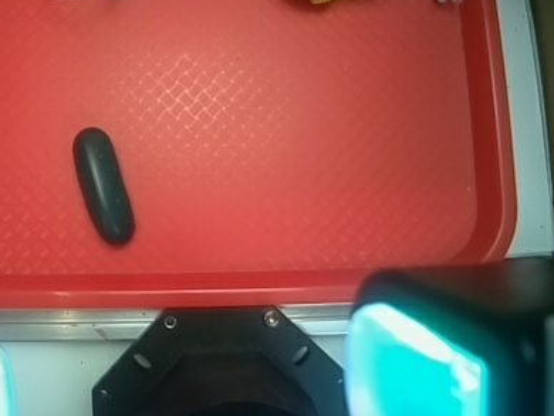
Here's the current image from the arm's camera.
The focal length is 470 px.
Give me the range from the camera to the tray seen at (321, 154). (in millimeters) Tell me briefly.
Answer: Looks like 303 mm.
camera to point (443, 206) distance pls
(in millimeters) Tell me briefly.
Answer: Depth: 319 mm.
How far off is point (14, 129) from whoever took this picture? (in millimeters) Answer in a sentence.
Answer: That's 262 mm.
